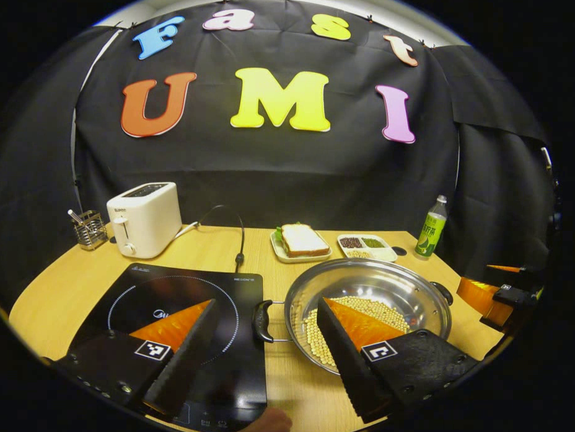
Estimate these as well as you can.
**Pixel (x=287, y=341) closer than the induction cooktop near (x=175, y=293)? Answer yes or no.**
Yes

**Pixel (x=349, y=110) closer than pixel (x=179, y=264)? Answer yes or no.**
No

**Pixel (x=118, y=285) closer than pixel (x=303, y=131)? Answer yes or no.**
Yes

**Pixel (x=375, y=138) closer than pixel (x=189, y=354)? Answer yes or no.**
No

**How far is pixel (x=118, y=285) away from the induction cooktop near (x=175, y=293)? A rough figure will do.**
My estimate is 12cm.

